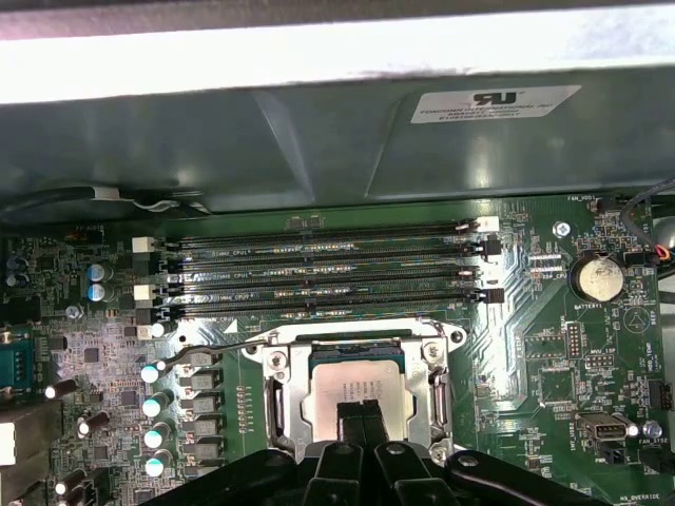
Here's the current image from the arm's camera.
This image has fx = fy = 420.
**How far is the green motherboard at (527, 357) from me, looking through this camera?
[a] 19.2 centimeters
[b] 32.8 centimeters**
a

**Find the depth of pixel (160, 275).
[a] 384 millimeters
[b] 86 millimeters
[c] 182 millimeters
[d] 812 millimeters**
c

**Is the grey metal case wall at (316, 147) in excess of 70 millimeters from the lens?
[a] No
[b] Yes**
b

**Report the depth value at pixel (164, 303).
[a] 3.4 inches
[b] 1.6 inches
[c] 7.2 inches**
c

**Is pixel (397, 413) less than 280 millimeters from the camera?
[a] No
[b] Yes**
b

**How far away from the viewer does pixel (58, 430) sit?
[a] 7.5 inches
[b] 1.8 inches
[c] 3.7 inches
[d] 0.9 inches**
a

